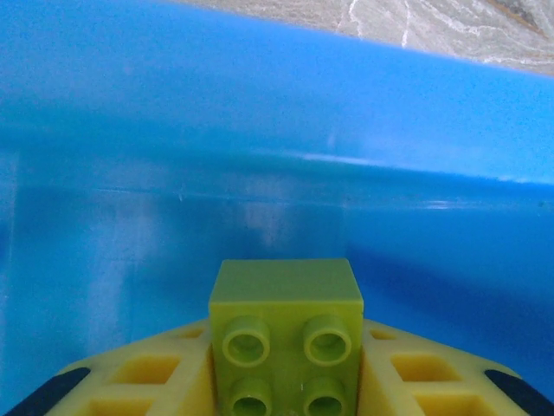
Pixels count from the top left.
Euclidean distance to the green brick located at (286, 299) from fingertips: 27 millimeters
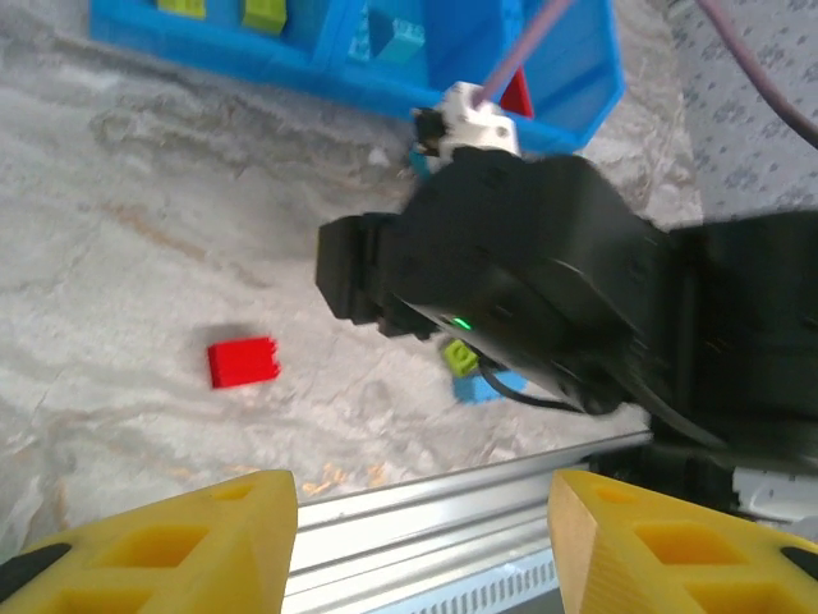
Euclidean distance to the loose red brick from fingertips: 274 millimeters
